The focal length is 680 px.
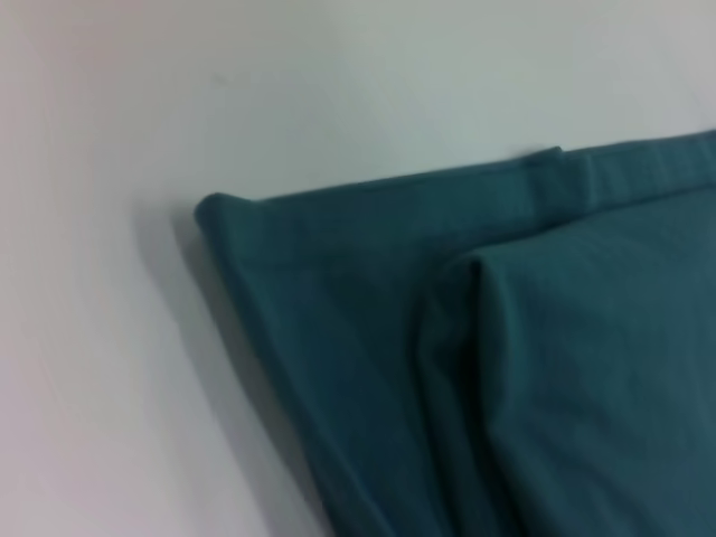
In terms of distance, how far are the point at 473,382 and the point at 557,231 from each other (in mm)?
75

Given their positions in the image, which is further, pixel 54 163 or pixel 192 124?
pixel 192 124

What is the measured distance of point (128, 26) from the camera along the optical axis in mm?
214

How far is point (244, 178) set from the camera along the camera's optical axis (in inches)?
8.58

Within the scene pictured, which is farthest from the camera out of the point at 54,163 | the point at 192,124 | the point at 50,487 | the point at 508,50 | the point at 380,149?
the point at 508,50

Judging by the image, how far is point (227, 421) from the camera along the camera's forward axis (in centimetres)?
18.9

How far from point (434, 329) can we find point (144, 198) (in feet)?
0.33

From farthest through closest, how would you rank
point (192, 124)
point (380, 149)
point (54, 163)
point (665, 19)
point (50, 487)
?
point (665, 19) → point (380, 149) → point (192, 124) → point (54, 163) → point (50, 487)

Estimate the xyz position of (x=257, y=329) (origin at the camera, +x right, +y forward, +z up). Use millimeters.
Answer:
(-27, 200, -17)

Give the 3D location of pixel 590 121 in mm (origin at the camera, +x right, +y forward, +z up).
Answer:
(117, 336, 74)

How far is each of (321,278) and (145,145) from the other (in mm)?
67

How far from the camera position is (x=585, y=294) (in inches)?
9.50

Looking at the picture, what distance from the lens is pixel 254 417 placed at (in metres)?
0.19

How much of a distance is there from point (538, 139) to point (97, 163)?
7.72 inches

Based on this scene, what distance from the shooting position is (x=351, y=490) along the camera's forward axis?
0.20 metres

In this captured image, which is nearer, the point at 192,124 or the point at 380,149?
the point at 192,124

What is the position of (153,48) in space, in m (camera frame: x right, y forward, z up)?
(-0.062, 0.216, 0.071)

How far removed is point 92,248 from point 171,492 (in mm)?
68

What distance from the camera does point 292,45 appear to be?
24.9 cm

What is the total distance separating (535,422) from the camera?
22.5cm

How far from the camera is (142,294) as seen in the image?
18.8 centimetres

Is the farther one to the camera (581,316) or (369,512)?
(581,316)

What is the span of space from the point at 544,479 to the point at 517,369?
0.04m
